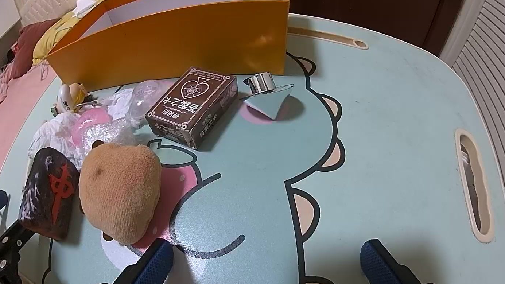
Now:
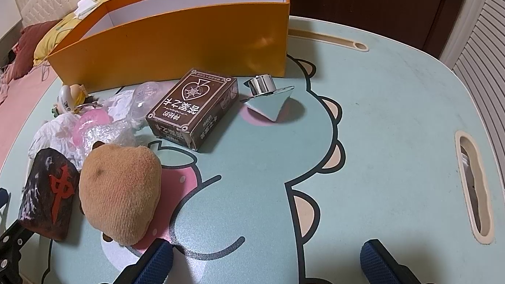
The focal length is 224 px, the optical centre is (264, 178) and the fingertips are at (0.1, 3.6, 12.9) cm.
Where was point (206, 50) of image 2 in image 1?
[206, 48]
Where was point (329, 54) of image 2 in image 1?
[329, 51]
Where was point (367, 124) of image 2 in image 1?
[367, 122]
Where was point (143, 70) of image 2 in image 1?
[142, 68]
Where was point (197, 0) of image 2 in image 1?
out of view
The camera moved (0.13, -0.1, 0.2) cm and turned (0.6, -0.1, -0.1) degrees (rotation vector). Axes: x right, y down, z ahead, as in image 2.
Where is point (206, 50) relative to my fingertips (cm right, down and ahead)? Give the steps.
Same point in image 1: (206, 48)
Lens distortion: too large to triangulate
Depth ≈ 14.4 cm
Right of the camera ≈ -4.3 cm
Down from the camera ≈ -9.6 cm
Offset = (right, down, depth) - fingertips = (-4.3, -9.6, 14.4) - (0.1, 3.6, 12.9) = (-4.4, -13.2, 1.5) cm
Between the fingers? no
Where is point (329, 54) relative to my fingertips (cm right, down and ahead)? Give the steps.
Same point in image 1: (329, 51)
Lens distortion: too large to triangulate
Depth ≈ 18.8 cm
Right of the camera ≈ 6.4 cm
Down from the camera ≈ -12.2 cm
Offset = (right, down, depth) - fingertips = (6.4, -12.2, 18.8) - (0.1, 3.6, 12.9) = (6.3, -15.8, 5.9) cm
Between the fingers? no
